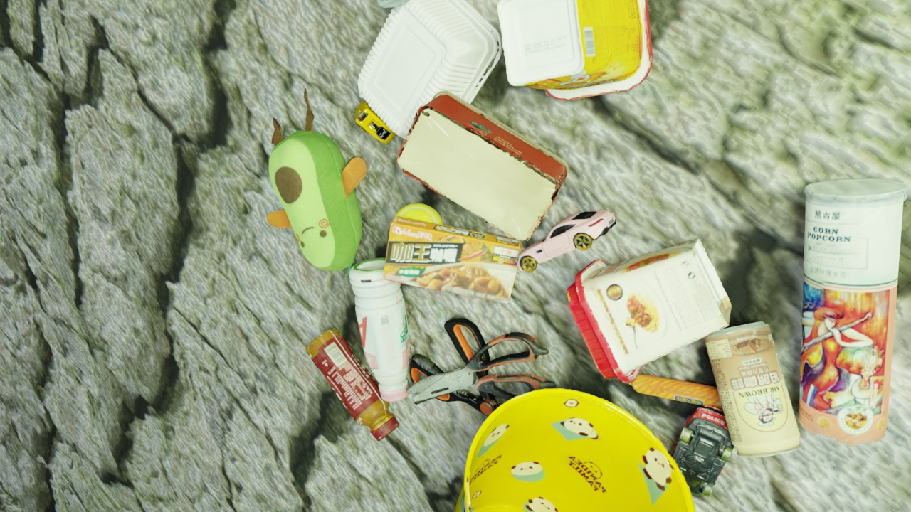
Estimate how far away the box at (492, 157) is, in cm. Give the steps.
Opposite edges: (412, 123), (551, 206)
True span ~ 17.0 cm
Span in the image = sqrt((551 - 412)**2 + (206 - 123)**2) = 162 px
Focal length ~ 650 px
Depth = focal length * true span / span in the image = 650 * 17.0 / 162 = 68.2 cm
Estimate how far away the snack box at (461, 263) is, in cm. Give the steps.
Opposite edges: (387, 247), (516, 272)
True span ~ 15.5 cm
Span in the image = sqrt((516 - 387)**2 + (272 - 247)**2) = 131 px
Depth = focal length * true span / span in the image = 650 * 15.5 / 131 = 76.9 cm
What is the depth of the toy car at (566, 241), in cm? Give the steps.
Opposite edges: (518, 256), (615, 219)
True span ~ 11.1 cm
Span in the image = sqrt((615 - 518)**2 + (256 - 219)**2) = 104 px
Depth = focal length * true span / span in the image = 650 * 11.1 / 104 = 69.4 cm
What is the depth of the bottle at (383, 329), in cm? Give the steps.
Opposite edges: (371, 259), (396, 401)
True span ~ 19.7 cm
Span in the image = sqrt((396 - 371)**2 + (401 - 259)**2) = 144 px
Depth = focal length * true span / span in the image = 650 * 19.7 / 144 = 88.9 cm
